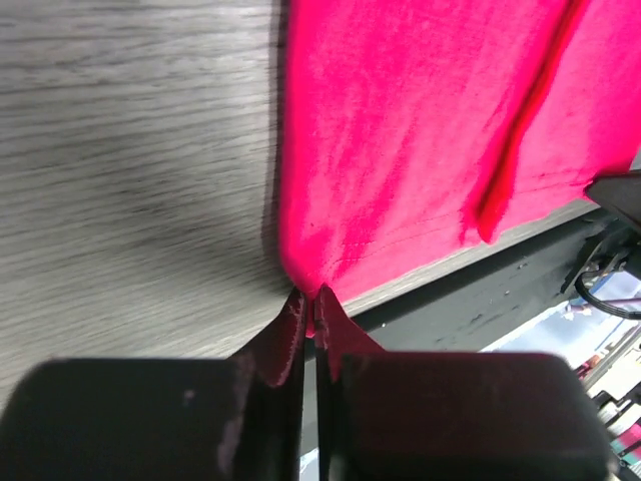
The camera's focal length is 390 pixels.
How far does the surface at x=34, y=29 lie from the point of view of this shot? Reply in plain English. Along the camera's viewing axis, the surface at x=34, y=29 is 66 mm out.
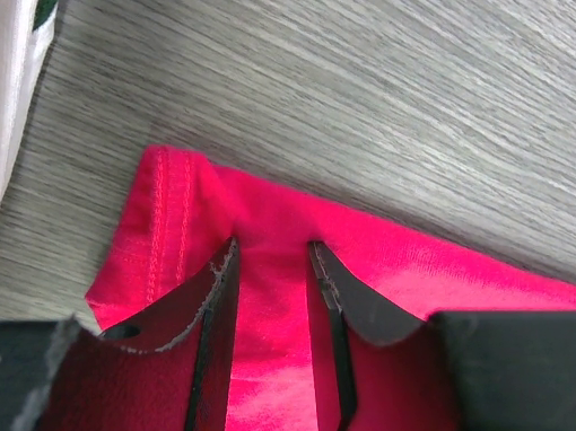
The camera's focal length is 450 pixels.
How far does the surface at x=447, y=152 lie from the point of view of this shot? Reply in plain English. Along the camera's viewing axis, the surface at x=447, y=152 is 158 mm out.
